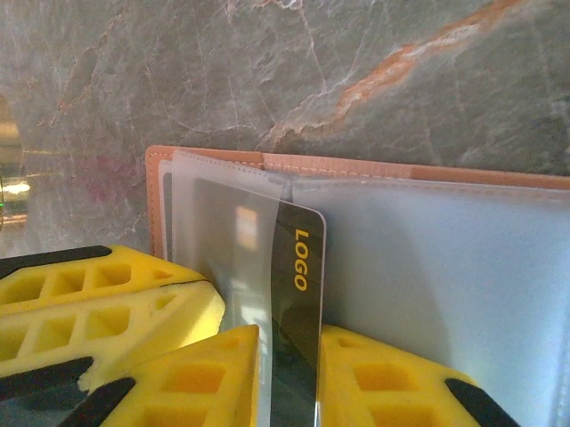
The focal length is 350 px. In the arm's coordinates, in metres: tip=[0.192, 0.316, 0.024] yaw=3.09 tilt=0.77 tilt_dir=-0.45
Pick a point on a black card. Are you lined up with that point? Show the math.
Black card: at (298, 258)
Going straight down, the gripper lands at: (290, 341)
Gap right in the picture ≈ 0.004 m
Gap up in the picture ≈ 0.024 m
Picture right, in the arm's axes = (cos(yaw), sin(yaw)) = (cos(3.09), sin(3.09)) = (-0.999, 0.052)
Picture up, in the arm's axes = (-sin(yaw), cos(yaw)) = (-0.052, -0.999)
Move = gap right × picture right + gap up × picture up = 0.004 × (-0.999, 0.052) + 0.024 × (-0.052, -0.999) = (-0.005, -0.024) m
New position = tip + move = (0.192, 0.316) + (-0.005, -0.024) = (0.187, 0.292) m
Distance to move = √((-0.005)² + (-0.024)²) = 0.025 m
Lined up (within 0.02 m)? 0.025 ≥ 0.02, so no
